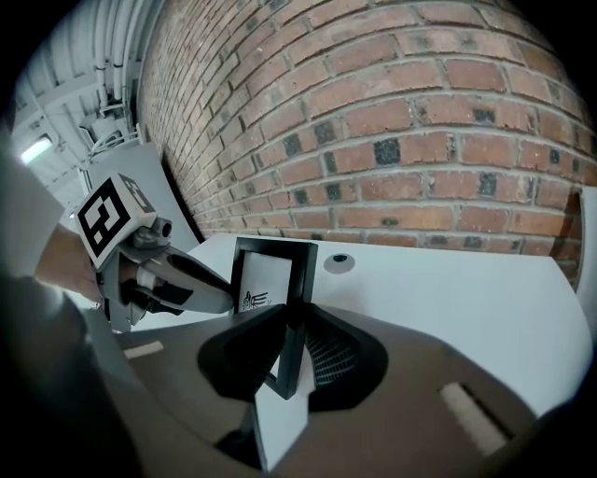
Prompt: Give me the direct distance from pixel <215, 142> to pixel <261, 114>. In cm, please.
Response: about 23.4 cm

Prompt: Between pixel <215, 148> and pixel <296, 221>, how far is it, in cm?
Response: about 39.3 cm

Prompt: Is pixel <215, 148> less than 90 cm from the camera? (yes/no)
Response: yes

Prompt: From the camera's viewpoint, is pixel <428, 226> closer in than pixel <219, 273>? (yes/no)
Response: yes

Prompt: Which of pixel <243, 244> or pixel <215, 142> is the shorter distance from the camera?
Response: pixel <243, 244>

Prompt: Find the distance between pixel <296, 221> and the camera. In cm, please.
Response: about 38.9 cm

Prompt: So how far away from us is pixel <261, 114> in this picture, in cm?
Response: about 26.1 cm

Prompt: I need the actual distance from pixel <219, 273> to pixel <243, 244>, not the on-screen one. In cm, please.
Response: about 28.2 cm

